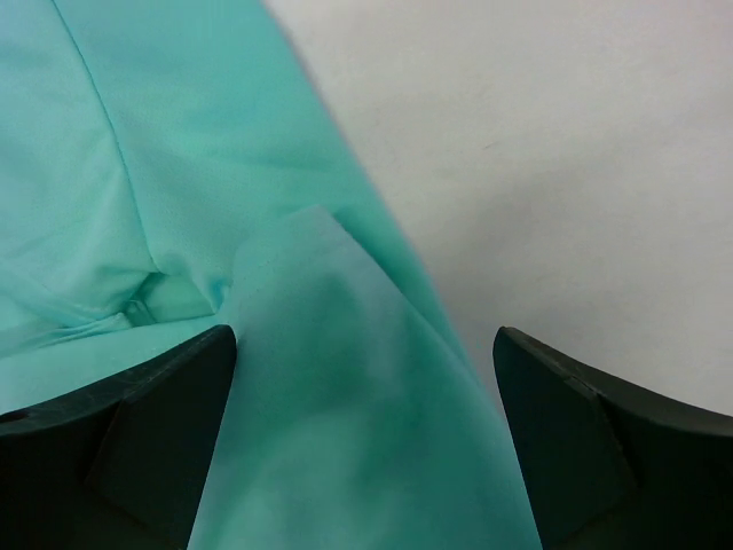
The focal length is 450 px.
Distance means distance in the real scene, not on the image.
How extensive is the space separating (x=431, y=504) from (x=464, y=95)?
0.572ft

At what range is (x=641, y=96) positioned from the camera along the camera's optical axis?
0.670 ft

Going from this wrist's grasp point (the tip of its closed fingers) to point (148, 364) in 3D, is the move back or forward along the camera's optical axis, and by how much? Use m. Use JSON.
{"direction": "back", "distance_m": 0.042}

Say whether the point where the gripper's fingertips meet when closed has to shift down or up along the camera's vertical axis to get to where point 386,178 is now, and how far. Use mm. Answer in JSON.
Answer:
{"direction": "up", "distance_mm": 62}

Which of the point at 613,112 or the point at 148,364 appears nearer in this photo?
the point at 148,364

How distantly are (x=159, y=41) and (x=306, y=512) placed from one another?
20.9 centimetres

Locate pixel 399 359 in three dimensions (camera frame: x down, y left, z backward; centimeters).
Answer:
(3.3, -1.3, -17.3)

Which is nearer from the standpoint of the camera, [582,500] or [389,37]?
[582,500]

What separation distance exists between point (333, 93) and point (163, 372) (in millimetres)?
153

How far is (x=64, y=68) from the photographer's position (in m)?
0.202

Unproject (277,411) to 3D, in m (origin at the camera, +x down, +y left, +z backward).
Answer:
(0.051, 0.032, -0.166)

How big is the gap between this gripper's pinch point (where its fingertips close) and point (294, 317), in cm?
2.8

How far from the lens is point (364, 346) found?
17.0cm

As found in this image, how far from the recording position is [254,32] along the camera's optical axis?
20.4 cm

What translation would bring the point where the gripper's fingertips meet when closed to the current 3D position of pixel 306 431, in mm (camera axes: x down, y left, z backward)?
(40, 19, -19)

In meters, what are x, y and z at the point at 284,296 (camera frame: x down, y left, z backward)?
(0.008, 0.029, -0.166)

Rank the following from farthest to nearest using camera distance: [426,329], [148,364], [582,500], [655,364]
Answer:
1. [655,364]
2. [426,329]
3. [148,364]
4. [582,500]

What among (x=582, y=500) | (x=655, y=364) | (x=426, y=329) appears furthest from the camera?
(x=655, y=364)

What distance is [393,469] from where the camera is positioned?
0.171 m

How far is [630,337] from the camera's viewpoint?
7.92 inches

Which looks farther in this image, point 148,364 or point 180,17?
point 180,17

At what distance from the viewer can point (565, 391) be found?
94 millimetres

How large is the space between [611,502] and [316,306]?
0.112 meters

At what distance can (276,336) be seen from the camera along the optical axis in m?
0.165

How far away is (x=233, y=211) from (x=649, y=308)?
19.0 centimetres

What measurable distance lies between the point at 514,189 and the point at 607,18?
91 millimetres

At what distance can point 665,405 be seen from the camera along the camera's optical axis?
0.264ft
